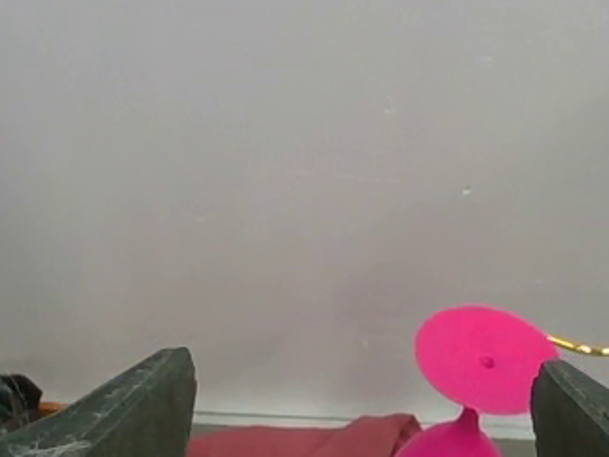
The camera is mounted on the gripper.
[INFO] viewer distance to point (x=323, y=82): 50.7cm
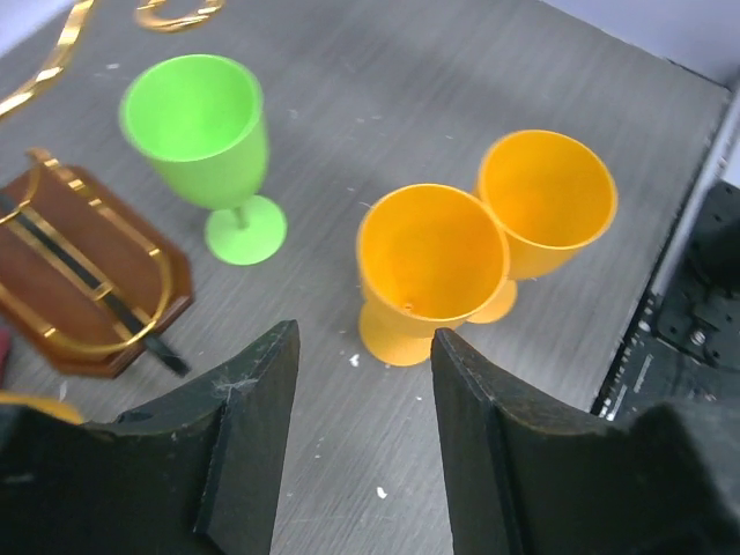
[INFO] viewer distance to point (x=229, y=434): 7.6cm
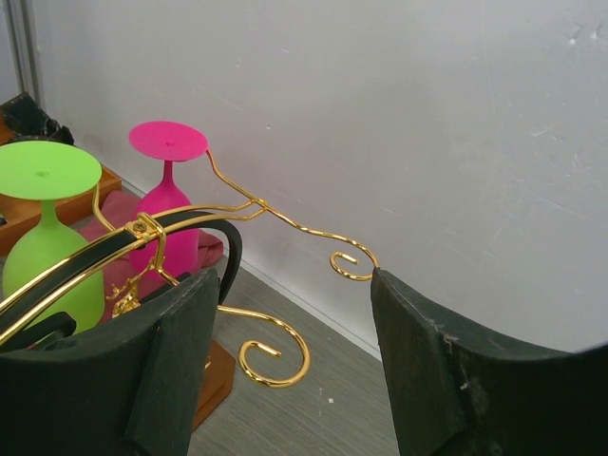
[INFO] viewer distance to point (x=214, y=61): 50.2cm
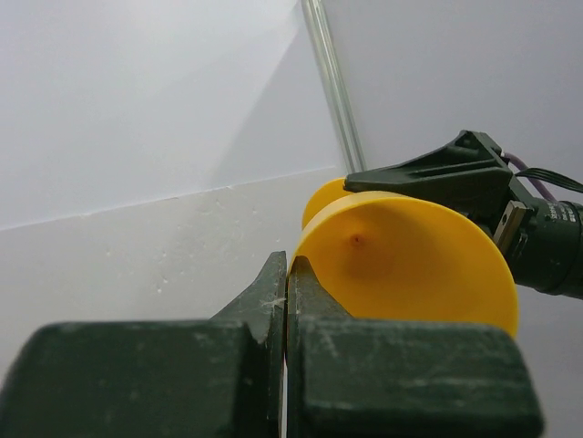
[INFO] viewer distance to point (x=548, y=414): 2.9cm
